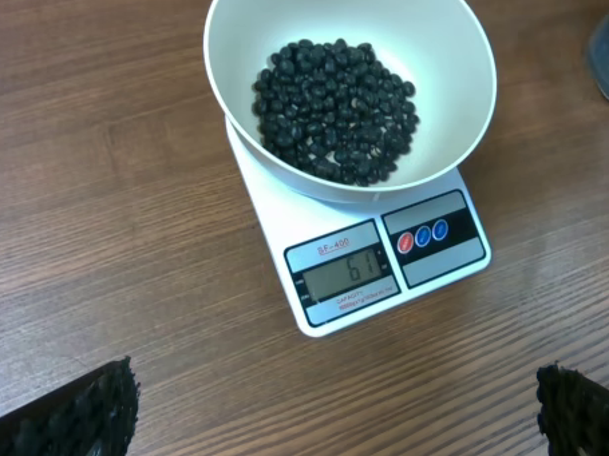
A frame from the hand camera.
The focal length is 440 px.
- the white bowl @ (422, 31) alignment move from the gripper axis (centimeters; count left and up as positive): (-5.1, 6.7)
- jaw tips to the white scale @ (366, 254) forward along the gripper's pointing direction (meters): 0.191
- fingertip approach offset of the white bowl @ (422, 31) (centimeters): 25.8
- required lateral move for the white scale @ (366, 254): right
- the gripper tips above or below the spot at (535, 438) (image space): above
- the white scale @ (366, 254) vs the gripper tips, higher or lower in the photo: higher
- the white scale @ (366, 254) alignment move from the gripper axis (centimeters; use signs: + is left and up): (-1.3, -7.1)
